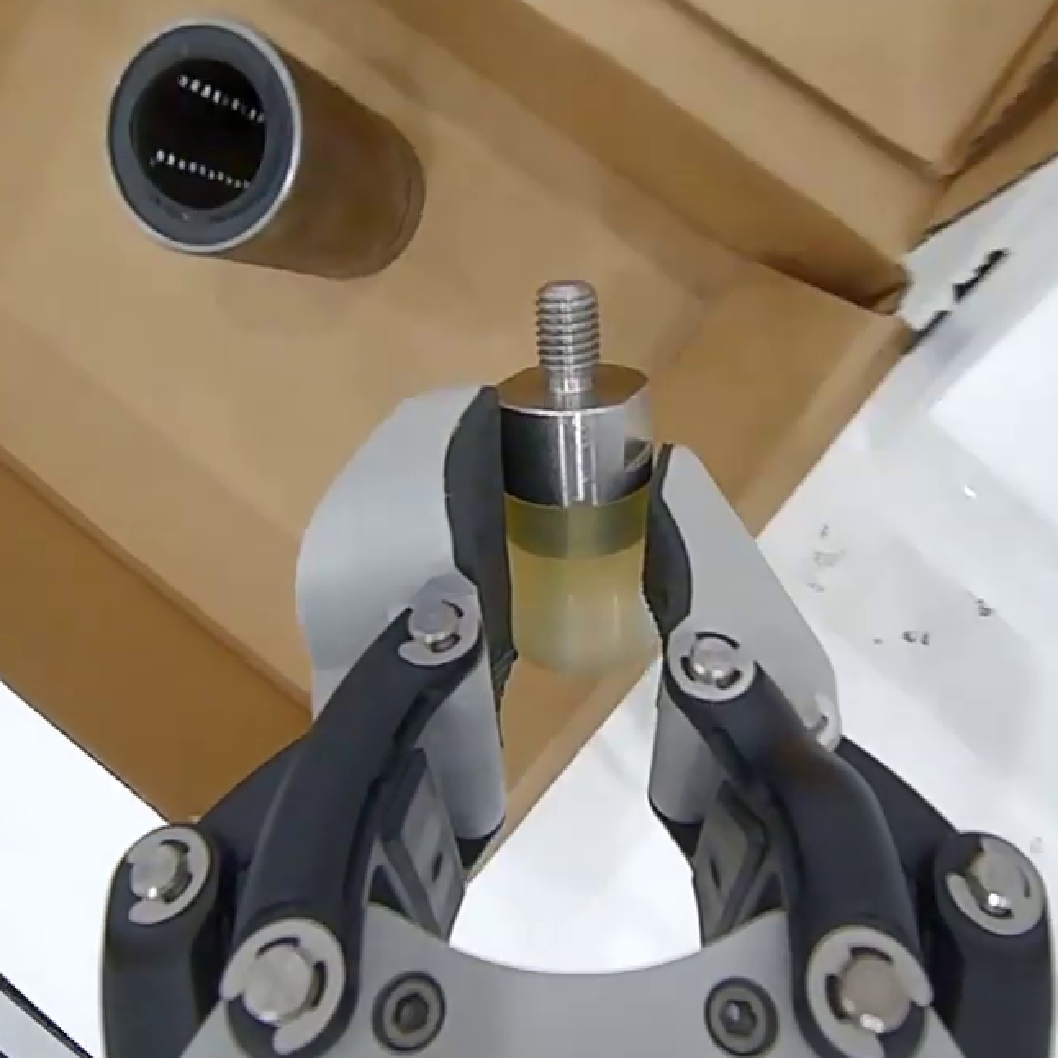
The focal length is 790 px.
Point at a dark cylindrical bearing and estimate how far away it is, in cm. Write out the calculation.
Location: (238, 153)
Edge pixels: (121, 79), (392, 257)
Apparent size = sqrt((392 - 121)^2 + (257 - 79)^2) = 324 px
True size ≈ 8.0 cm
Distance from the camera = focal length * true size / apparent size = 790 * 8.0 / 324 = 19.5 cm
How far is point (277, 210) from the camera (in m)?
0.172
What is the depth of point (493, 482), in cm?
11.2
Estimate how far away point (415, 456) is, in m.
0.102
